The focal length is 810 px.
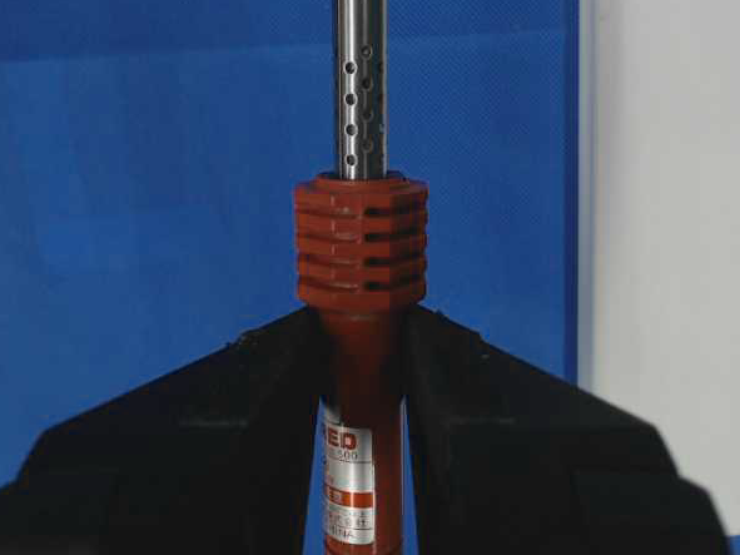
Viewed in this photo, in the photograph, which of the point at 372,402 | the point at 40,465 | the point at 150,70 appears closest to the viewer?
the point at 40,465

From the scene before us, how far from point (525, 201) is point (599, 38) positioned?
0.190 feet

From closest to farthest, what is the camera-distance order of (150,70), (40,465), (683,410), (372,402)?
(40,465) → (372,402) → (150,70) → (683,410)

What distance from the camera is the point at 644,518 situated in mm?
71

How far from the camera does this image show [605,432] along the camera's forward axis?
82 millimetres

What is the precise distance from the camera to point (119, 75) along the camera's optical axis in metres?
0.25

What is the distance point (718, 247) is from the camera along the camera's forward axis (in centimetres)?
29.5

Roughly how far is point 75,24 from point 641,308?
21.5 centimetres

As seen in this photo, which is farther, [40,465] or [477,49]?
[477,49]

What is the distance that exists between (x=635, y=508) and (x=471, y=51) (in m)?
0.21

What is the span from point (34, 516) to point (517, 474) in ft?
0.14

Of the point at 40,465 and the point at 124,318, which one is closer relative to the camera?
the point at 40,465

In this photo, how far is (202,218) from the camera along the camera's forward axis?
0.886ft

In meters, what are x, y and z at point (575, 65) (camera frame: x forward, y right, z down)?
(0.270, 0.068, -0.070)

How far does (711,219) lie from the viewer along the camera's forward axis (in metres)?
0.29

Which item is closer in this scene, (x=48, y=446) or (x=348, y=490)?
(x=48, y=446)

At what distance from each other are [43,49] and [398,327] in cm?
16.4

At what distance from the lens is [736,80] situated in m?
0.28

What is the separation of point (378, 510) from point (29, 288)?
0.551 ft

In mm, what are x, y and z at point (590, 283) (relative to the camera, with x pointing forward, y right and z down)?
(294, 79, 2)

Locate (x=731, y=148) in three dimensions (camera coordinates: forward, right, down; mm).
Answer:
(284, 126, -45)

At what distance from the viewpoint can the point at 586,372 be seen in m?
0.30

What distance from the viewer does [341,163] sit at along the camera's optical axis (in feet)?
0.50
